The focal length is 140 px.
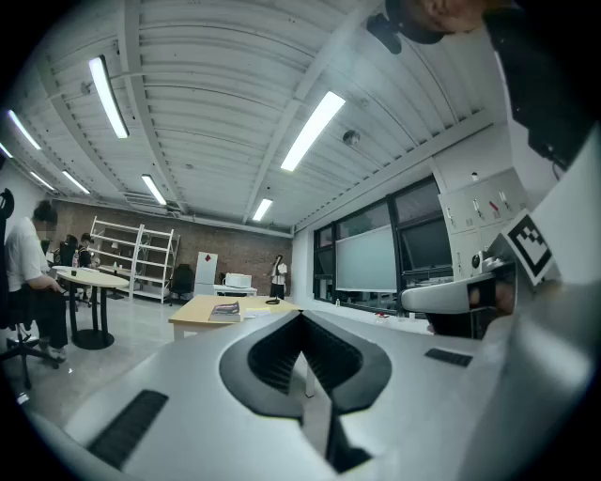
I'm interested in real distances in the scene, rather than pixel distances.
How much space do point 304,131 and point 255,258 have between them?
4.131 metres

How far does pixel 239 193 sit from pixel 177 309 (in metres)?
3.221

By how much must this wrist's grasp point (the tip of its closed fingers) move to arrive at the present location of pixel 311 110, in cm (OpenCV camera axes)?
(13.1, -161.0, 121.4)

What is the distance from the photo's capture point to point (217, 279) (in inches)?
156.83

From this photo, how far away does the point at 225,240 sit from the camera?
4.365m

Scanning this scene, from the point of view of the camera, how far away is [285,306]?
4.304 ft

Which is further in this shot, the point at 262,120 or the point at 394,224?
the point at 394,224

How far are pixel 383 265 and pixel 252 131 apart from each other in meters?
3.086

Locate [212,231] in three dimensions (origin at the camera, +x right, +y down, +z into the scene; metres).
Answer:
(-2.834, -0.324, 4.206)

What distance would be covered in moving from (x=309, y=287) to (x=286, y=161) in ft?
11.409

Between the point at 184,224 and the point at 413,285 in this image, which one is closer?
the point at 413,285

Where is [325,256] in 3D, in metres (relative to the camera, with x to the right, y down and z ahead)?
(0.752, 0.426, 4.083)

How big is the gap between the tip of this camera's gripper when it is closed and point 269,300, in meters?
1.623

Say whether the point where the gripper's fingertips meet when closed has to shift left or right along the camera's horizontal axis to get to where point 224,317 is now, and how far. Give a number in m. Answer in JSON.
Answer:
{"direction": "left", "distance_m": 0.446}

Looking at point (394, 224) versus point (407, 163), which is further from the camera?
point (394, 224)

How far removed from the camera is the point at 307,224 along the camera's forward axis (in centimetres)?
437.5

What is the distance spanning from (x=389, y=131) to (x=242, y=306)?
272.4 centimetres

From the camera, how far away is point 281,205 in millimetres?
3732

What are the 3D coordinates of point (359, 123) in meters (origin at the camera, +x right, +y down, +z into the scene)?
(0.765, -1.518, 1.433)

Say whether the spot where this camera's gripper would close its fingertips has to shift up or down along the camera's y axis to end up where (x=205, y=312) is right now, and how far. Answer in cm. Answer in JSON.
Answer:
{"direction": "down", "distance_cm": 44.0}

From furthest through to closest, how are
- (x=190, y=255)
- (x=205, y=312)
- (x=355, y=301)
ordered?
(x=190, y=255)
(x=355, y=301)
(x=205, y=312)

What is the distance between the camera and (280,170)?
2427 millimetres

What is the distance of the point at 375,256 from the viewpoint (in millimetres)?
2629

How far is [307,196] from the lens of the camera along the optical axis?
3280mm

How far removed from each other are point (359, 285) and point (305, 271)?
1785 millimetres

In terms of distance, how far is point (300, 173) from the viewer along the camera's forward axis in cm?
250.4

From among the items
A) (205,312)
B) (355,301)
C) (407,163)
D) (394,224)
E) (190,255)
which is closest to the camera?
(205,312)
